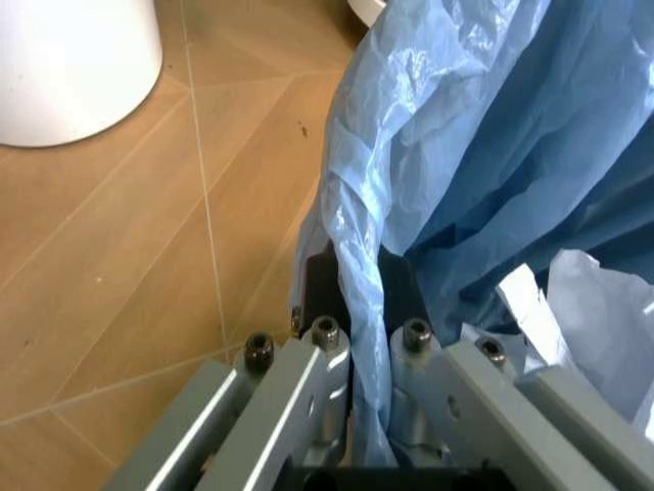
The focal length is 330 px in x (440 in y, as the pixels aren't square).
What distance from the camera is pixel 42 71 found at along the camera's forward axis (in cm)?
43.2

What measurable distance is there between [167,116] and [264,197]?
0.21m

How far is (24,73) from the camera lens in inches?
16.71

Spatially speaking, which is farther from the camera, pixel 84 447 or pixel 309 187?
pixel 309 187

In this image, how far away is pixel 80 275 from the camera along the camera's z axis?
42.9 cm

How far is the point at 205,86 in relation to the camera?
61.2cm

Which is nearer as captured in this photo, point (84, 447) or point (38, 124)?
point (84, 447)

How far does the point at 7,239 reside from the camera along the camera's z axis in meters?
0.43

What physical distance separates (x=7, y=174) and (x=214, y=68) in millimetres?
350

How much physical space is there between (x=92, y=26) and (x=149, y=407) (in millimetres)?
389

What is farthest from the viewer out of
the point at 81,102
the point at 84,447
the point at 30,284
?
the point at 81,102

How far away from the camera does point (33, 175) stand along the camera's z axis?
48.1 cm

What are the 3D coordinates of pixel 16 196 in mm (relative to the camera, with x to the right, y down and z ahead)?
(-444, -57, 463)

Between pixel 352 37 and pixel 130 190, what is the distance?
53.2cm

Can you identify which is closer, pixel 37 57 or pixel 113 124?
pixel 37 57

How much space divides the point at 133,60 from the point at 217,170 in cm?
18.6

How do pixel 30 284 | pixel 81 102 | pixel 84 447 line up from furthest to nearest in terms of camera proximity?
pixel 81 102 > pixel 30 284 > pixel 84 447

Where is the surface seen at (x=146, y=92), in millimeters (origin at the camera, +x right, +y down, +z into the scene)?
(-314, -205, 566)

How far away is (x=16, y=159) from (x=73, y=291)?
0.21m

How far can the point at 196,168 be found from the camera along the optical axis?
20.88 inches

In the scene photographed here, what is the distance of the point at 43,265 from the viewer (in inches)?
16.81

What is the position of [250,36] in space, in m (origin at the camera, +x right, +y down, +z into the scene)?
(-0.161, -0.342, 0.698)

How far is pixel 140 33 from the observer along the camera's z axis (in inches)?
20.41
